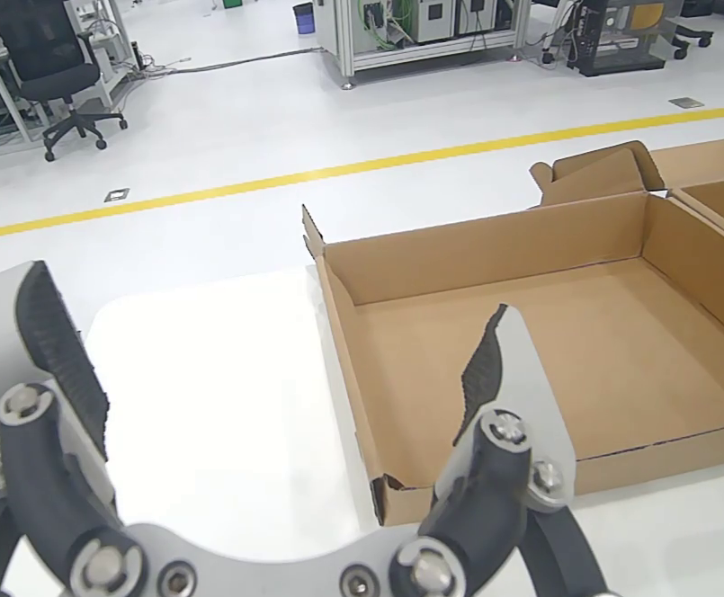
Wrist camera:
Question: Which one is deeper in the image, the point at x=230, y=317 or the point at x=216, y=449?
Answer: point at x=230, y=317

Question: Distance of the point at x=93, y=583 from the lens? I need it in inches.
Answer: 2.1

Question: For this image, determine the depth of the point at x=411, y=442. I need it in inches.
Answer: 12.7

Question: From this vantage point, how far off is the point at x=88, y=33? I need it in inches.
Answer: 101.2

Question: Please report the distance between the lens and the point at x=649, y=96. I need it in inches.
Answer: 98.9

